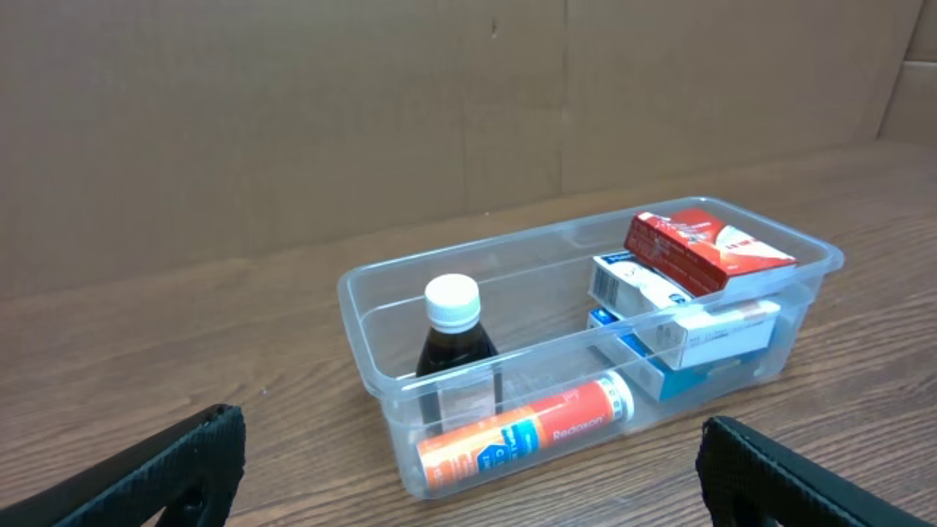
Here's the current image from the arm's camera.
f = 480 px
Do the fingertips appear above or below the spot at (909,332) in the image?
Below
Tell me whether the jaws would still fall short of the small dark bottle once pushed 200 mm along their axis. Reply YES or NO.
NO
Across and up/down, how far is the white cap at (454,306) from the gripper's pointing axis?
8 mm to the left and 59 mm down
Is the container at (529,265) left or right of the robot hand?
Right
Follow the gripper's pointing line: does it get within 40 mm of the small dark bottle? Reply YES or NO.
NO
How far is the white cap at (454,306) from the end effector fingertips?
159 mm
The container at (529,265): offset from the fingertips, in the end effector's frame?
46 mm to the right, 91 mm down and 262 mm forward
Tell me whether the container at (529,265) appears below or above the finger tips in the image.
Above
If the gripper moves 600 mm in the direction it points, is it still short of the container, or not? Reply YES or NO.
NO
